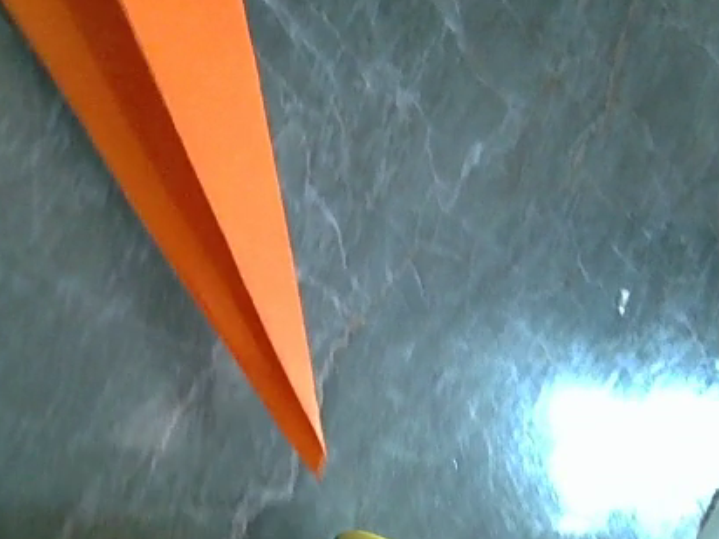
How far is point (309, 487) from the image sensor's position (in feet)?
0.309

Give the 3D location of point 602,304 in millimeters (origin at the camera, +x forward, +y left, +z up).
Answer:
(145, -51, -7)

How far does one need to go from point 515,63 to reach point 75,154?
0.262 feet

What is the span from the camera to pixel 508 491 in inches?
4.91

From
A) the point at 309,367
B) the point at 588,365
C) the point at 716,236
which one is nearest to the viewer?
the point at 309,367

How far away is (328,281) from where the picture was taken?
96 millimetres

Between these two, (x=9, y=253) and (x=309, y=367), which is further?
(x=309, y=367)

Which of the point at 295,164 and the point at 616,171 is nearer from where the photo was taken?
the point at 295,164

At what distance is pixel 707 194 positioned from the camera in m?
0.177

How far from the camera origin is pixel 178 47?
81mm

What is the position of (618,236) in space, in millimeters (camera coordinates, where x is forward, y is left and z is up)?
(148, -55, 7)

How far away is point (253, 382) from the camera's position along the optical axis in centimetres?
8.7

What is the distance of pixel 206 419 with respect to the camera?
3.29 inches

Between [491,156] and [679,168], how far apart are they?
0.232ft

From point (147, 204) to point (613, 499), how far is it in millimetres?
122

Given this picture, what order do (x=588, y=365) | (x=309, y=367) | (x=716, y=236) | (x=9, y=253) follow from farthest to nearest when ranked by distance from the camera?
(x=716, y=236), (x=588, y=365), (x=309, y=367), (x=9, y=253)

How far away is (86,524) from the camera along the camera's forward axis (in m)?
0.073

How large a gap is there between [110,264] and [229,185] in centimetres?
1.7

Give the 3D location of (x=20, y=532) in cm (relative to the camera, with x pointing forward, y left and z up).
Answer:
(6.9, 3.6, -2.8)

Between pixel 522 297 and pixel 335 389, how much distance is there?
4.5 centimetres

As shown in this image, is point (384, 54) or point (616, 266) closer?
point (384, 54)

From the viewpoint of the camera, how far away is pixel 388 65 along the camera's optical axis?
103mm

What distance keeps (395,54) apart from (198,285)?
4.7 cm
